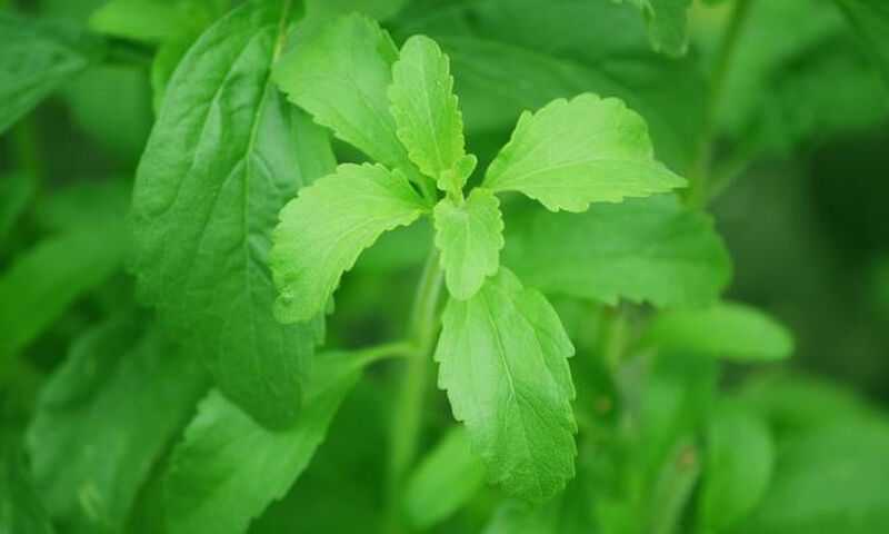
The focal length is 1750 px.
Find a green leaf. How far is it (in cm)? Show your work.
Location: (511, 386)
Endpoints: (487, 282), (540, 500)
Size in the image = √((540 - 487)² + (500 - 282)²) = 224 px
Real size ≈ 3.2 cm
Depth = focal length · real size / size in the image = 1750 · 3.2 / 224 = 25.0 cm
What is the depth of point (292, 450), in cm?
28.2
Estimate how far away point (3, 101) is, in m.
0.29
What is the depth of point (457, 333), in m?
0.25
